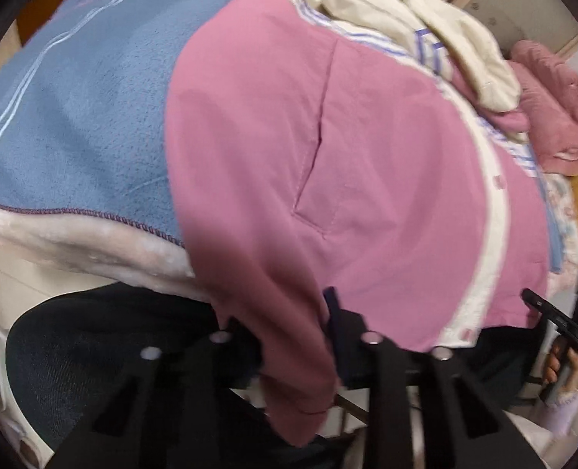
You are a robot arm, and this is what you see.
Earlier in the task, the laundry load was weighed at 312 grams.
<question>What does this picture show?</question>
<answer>A black gripper is at a pink garment with a cream stripe, with blue fabric and other cloth items around it.</answer>
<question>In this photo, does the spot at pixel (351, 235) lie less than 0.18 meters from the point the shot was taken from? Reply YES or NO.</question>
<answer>YES</answer>
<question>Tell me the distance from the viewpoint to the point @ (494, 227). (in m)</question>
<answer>around 0.141 meters</answer>
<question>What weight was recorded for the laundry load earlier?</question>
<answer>312 grams</answer>
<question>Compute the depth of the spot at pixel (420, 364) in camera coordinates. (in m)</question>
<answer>around 0.063 meters</answer>
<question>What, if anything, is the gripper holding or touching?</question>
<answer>Pink fabric</answer>
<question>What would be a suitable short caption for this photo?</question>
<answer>A robot gripper handles a pink garment among a pile of clothes.</answer>
